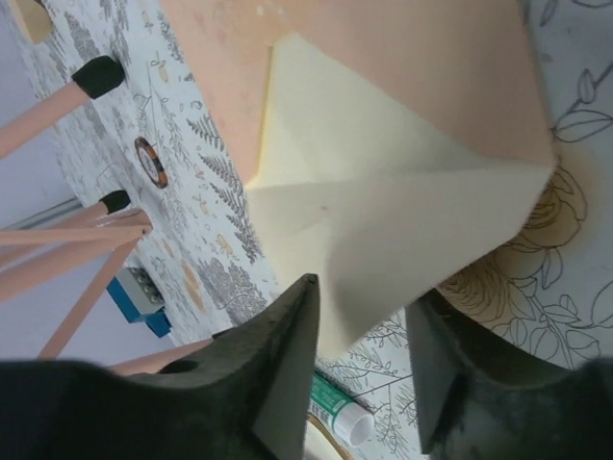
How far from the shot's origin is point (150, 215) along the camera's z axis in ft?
1.44

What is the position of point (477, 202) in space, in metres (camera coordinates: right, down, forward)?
(0.043, -0.007, 0.108)

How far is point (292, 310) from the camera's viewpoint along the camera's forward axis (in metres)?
0.11

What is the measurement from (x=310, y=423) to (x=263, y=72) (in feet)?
0.89

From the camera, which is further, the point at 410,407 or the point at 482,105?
the point at 410,407

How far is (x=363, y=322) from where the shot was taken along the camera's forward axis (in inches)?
6.07

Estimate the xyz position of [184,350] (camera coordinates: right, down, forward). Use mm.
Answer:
(-90, 90, 352)

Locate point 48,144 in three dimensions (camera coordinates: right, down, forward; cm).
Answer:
(-39.4, -13.2, 74.5)

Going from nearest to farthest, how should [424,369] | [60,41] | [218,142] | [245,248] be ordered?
[424,369], [218,142], [245,248], [60,41]

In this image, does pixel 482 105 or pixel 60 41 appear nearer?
pixel 482 105

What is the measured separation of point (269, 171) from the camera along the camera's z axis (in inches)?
7.13

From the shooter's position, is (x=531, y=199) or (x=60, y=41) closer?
(x=531, y=199)

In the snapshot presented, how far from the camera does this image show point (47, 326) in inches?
33.10

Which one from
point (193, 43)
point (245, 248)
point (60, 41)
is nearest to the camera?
point (193, 43)

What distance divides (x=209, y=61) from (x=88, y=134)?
0.34 metres

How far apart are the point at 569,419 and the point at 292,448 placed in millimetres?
78

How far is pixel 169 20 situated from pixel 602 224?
7.57 inches

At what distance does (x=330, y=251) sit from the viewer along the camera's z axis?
0.517 ft

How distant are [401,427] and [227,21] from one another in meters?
0.20

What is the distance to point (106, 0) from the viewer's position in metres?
0.26

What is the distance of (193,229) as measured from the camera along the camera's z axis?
0.35 m

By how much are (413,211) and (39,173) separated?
2.658 ft

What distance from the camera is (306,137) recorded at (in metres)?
0.16
